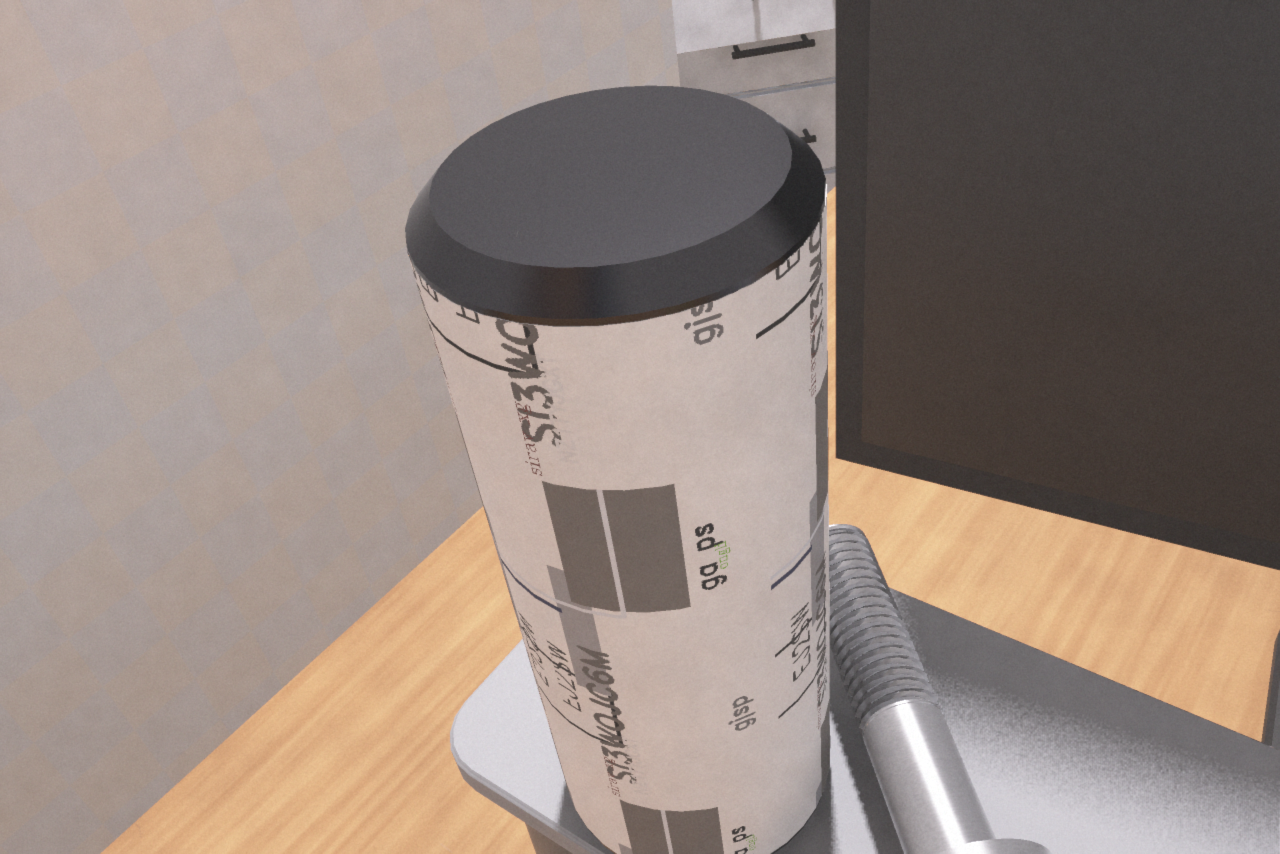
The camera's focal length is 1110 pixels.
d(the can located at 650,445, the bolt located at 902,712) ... 10 centimeters
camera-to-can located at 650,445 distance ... 13 centimeters
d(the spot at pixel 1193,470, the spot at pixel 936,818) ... 17 centimeters
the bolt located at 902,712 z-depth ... 20 centimeters
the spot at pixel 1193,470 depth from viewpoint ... 31 centimeters
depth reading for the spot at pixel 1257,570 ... 44 centimeters
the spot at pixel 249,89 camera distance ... 64 centimeters
